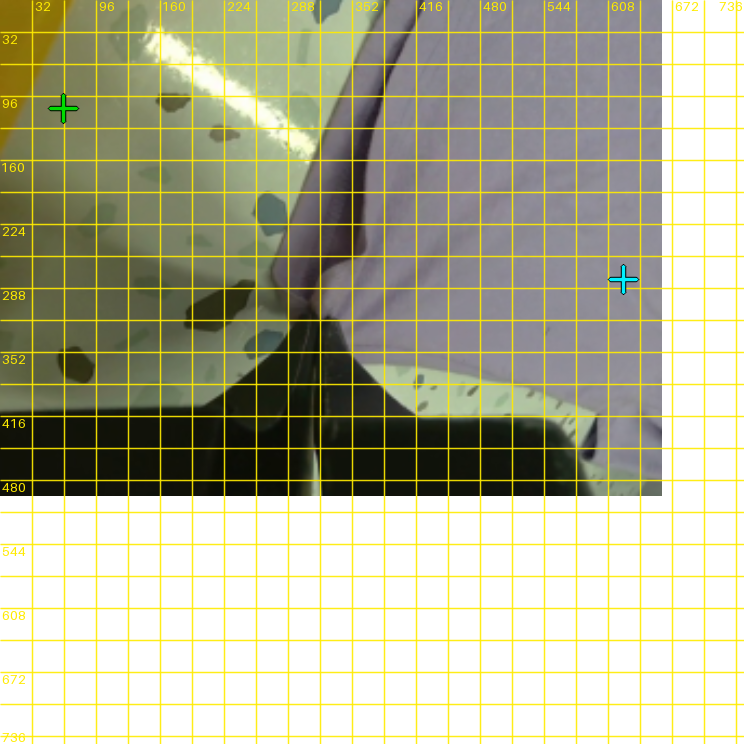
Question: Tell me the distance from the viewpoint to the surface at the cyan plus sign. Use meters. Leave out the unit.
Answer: 0.319

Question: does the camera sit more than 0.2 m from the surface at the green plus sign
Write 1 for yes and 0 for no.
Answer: 0

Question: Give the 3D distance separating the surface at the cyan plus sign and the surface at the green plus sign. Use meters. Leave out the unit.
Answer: 0.370

